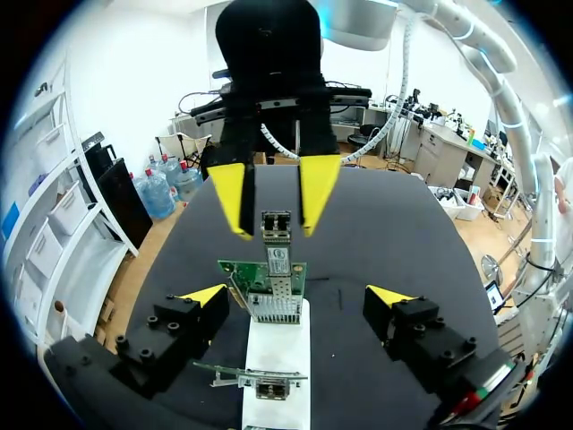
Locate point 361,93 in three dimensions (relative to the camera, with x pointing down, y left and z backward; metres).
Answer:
(-0.092, -0.048, -0.110)

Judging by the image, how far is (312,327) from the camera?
0.738 ft

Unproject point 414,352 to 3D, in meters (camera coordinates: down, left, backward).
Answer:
(0.050, -0.044, -0.046)

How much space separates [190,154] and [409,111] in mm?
2460

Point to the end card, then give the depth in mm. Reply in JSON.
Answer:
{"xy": [258, 271], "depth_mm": 136}

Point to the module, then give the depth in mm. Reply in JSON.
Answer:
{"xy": [275, 222], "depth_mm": 100}

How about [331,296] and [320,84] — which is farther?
[331,296]

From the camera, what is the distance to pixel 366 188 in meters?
0.468

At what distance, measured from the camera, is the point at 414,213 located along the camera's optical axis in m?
0.397

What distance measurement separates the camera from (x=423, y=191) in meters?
0.474

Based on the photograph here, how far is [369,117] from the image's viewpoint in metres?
2.119

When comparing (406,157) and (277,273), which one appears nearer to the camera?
(277,273)

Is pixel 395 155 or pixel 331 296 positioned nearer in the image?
pixel 331 296

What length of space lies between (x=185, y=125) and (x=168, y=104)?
512mm

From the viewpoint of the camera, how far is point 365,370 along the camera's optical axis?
172mm

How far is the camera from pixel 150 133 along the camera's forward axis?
1.559 metres

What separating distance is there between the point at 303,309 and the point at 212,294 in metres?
0.185

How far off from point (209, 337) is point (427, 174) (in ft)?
6.907

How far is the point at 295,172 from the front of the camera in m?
0.524
